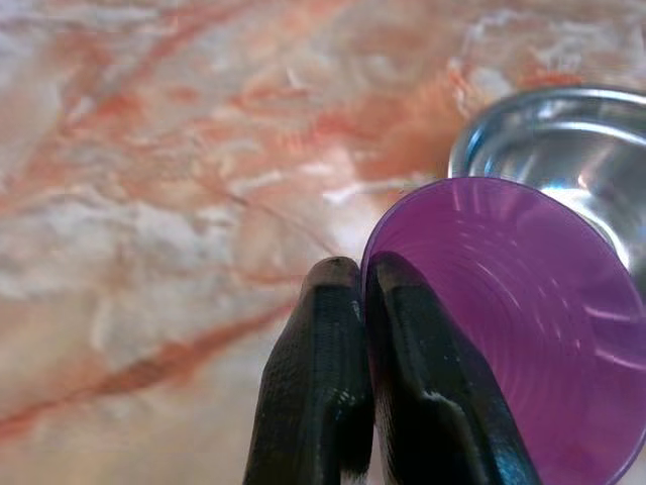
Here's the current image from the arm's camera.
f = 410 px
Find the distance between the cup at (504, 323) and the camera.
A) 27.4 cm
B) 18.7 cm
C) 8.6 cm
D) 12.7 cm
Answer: D
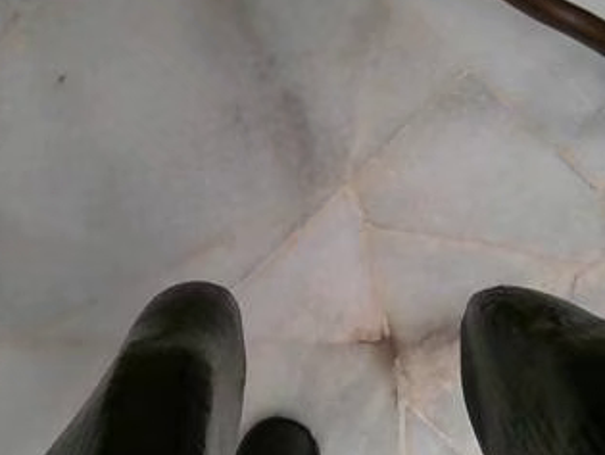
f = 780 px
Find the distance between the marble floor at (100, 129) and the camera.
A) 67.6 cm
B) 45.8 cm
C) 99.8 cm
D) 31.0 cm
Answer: A
